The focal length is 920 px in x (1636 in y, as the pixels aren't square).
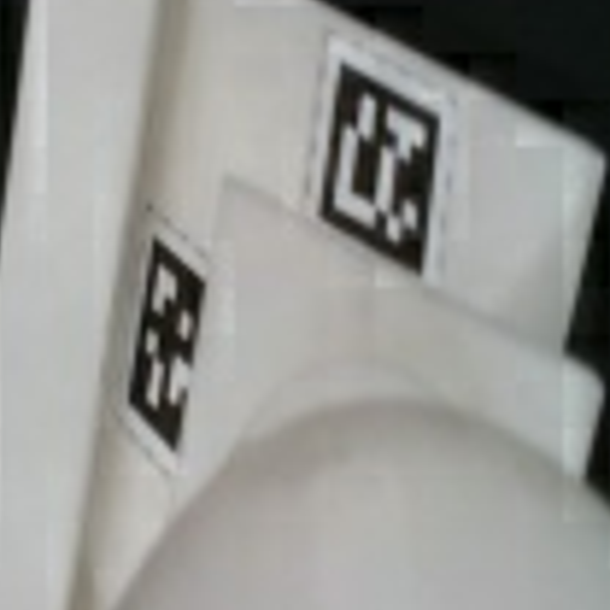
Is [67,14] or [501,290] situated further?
[501,290]

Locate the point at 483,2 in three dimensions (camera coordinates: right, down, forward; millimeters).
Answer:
(35, -34, 188)

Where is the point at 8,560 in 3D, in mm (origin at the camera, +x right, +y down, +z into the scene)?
(-55, 27, 168)

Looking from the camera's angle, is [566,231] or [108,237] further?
[566,231]

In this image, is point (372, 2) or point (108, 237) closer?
point (108, 237)

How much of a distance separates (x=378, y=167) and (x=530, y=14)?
0.127ft

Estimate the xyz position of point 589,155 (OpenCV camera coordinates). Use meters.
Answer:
(0.054, -0.016, 0.183)

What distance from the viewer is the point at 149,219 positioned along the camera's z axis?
178 mm

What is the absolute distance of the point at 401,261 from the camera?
17.1cm

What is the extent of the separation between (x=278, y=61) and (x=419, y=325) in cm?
5.6

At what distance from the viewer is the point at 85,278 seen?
0.161m

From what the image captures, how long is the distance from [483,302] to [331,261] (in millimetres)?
53

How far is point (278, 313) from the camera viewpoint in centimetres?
13.1

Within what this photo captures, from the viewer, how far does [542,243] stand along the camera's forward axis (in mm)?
180

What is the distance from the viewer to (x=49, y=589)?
0.169 meters

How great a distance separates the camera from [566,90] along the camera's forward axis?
0.191 m

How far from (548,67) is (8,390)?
0.111 m

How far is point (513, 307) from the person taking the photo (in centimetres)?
17.8

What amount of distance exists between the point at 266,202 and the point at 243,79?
0.047 meters

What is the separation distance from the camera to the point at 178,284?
178 mm

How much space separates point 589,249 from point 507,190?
0.087 ft
